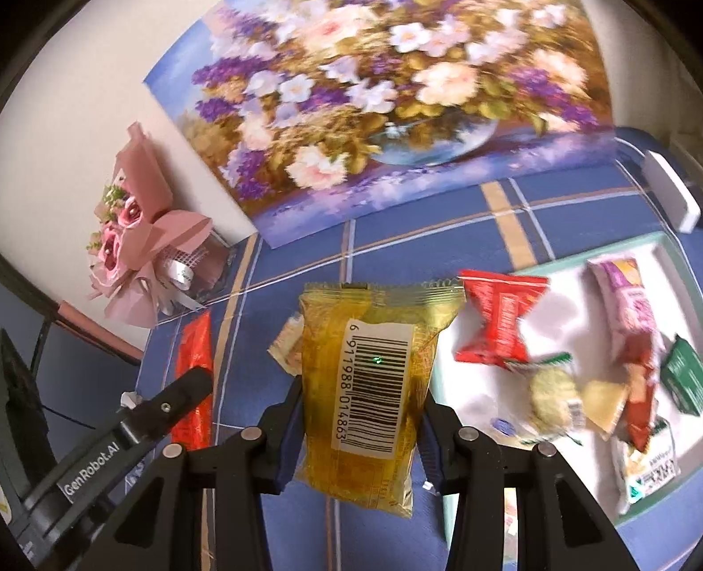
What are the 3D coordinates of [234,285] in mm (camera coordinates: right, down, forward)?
(-219, -2, 477)

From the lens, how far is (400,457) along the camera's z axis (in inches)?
3.25

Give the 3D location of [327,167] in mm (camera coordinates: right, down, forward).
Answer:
(-32, -161, 345)

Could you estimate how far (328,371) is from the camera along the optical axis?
0.092 metres

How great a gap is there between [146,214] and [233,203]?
192mm

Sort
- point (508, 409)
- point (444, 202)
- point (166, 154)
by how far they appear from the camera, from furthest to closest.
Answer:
1. point (166, 154)
2. point (444, 202)
3. point (508, 409)

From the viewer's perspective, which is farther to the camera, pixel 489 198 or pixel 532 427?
pixel 489 198

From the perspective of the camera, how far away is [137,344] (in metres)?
1.234

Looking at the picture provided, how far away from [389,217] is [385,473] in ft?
1.091

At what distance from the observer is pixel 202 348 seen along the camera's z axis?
0.489ft

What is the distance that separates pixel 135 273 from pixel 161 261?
74 mm

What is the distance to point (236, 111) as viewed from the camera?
0.290 meters

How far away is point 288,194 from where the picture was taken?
38.3cm

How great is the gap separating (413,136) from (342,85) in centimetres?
10.7

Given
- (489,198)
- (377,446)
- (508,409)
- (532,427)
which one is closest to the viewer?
(377,446)

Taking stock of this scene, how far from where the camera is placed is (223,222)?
0.519 metres

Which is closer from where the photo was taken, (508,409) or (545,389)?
(545,389)

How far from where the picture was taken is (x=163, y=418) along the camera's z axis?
0.325ft

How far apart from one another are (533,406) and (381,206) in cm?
31.6

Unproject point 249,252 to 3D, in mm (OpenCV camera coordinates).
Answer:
(-201, -67, 510)

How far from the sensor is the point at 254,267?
0.471 m

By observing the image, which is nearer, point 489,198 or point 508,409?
point 508,409

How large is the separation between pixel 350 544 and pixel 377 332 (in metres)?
0.235
